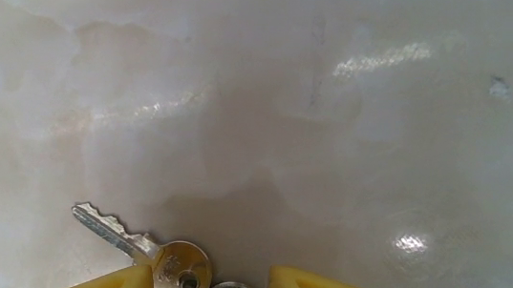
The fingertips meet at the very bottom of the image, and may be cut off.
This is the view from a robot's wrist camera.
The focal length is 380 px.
> How far are the tips of the gripper jaws from the key at 171,259?
Approximately 1.4 centimeters.
